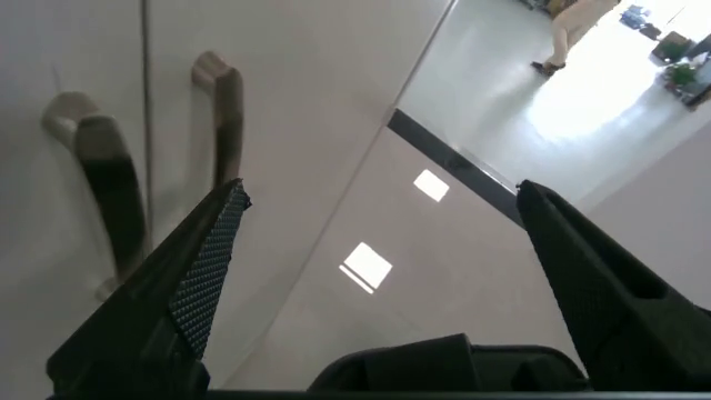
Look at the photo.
The spot at (640,187) lies at roughly 110 centimeters from the camera.
Between the spot at (546,382) and the spot at (436,350), the distance is 8 centimeters.
Measured from the camera, the spot at (436,350) is 25 centimeters away.
